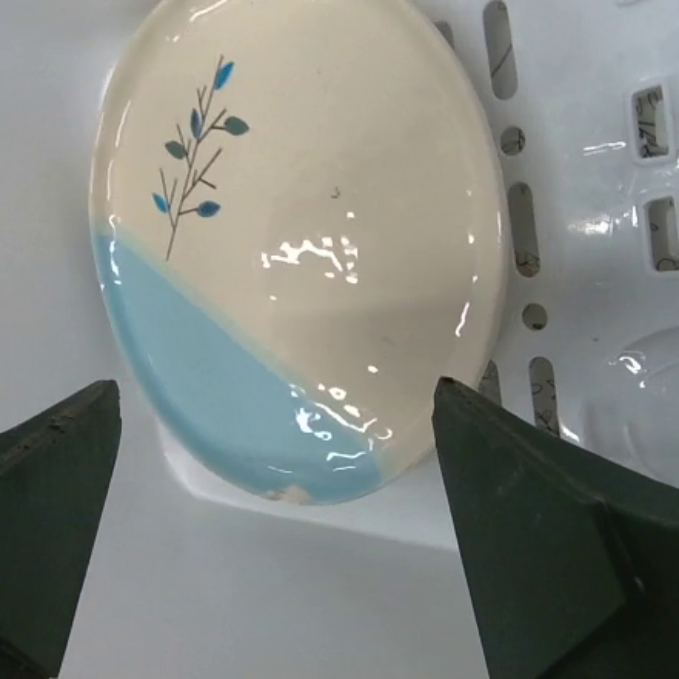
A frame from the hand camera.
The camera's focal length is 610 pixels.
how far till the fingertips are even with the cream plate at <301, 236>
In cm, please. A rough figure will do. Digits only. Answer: 9
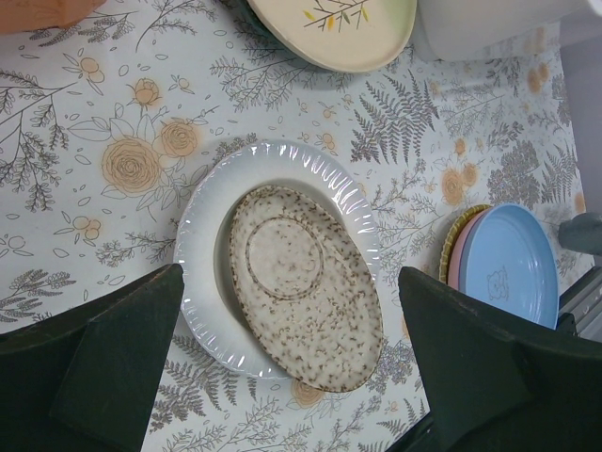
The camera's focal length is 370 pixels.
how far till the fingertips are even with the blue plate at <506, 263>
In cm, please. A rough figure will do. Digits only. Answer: 18
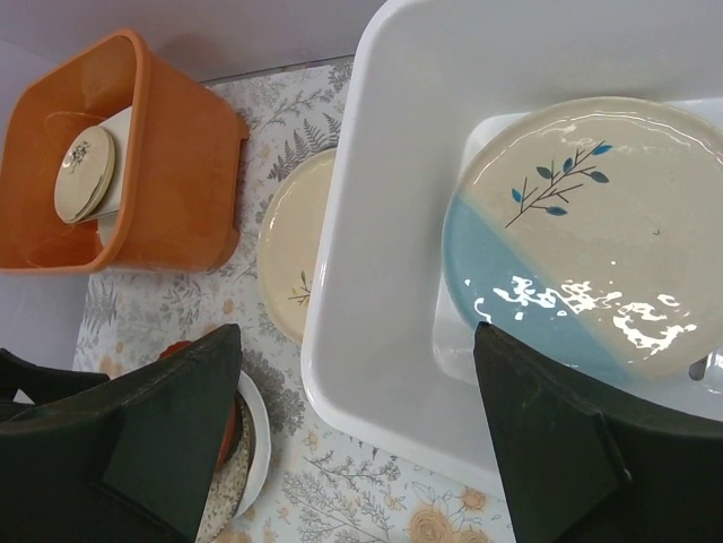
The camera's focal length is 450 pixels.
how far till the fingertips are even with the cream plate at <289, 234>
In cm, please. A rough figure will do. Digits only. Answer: 27
